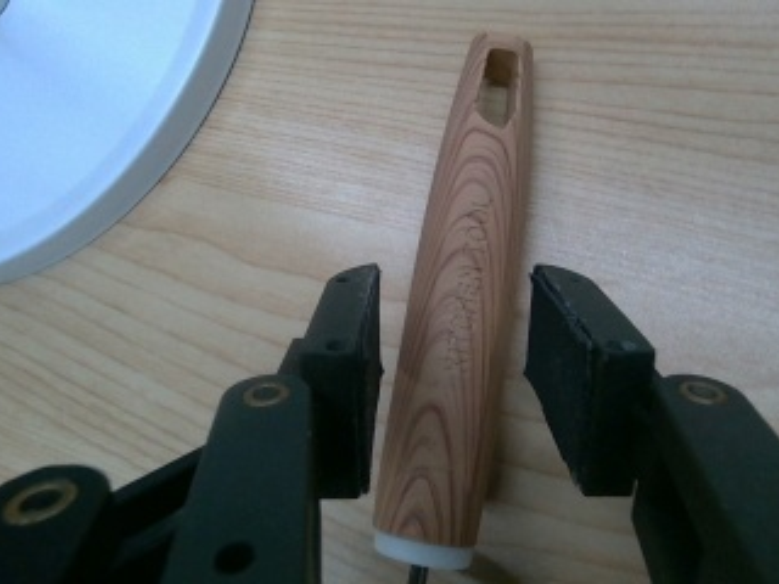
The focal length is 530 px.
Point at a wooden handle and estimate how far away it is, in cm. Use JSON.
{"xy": [466, 278], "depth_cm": 11.1}
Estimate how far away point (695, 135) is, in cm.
12.6
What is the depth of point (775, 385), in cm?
11.2
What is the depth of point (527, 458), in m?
0.123
